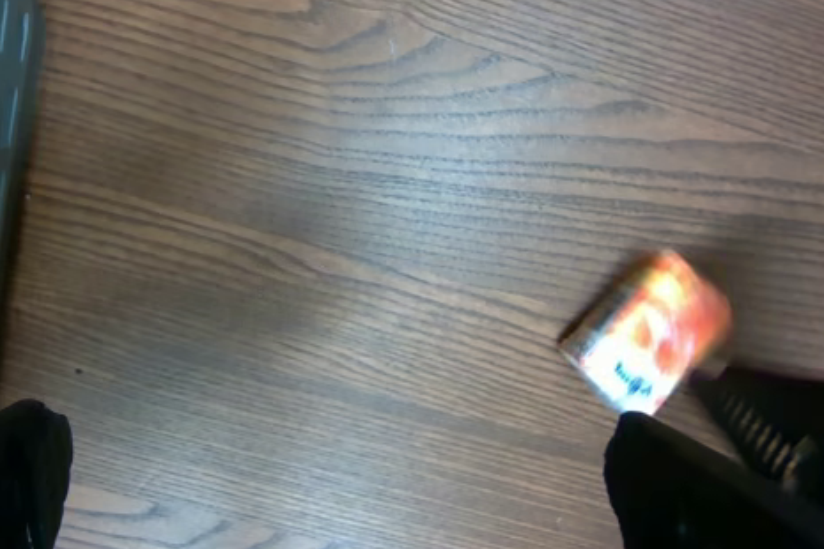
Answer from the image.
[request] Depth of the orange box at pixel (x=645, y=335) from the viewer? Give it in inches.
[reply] around 11.7 inches
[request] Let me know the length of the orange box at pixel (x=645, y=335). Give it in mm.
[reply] around 81 millimeters
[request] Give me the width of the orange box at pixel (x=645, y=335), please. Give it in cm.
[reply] around 5.6 centimeters
